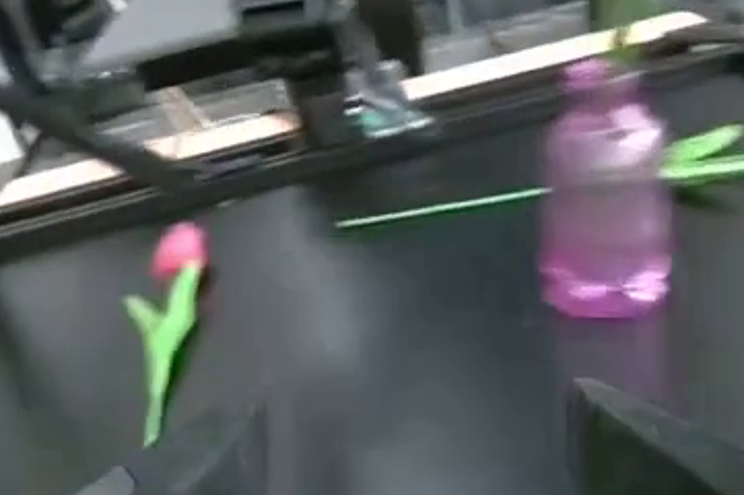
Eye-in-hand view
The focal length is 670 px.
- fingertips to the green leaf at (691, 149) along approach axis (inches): 14.5
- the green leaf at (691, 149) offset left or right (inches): 8.2 right
